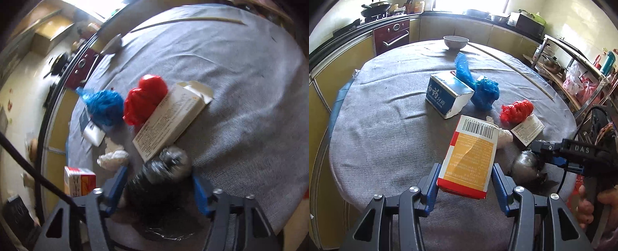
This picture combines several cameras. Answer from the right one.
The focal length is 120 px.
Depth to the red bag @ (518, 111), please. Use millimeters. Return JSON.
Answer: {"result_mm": 244}
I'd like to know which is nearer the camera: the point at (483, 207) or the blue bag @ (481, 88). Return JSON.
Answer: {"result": "point at (483, 207)"}
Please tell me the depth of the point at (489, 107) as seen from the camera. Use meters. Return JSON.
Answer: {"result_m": 0.253}
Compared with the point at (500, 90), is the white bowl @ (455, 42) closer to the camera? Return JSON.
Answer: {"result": false}
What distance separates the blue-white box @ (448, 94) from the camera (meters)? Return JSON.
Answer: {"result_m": 0.216}
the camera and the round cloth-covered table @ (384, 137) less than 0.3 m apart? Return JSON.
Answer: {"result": true}
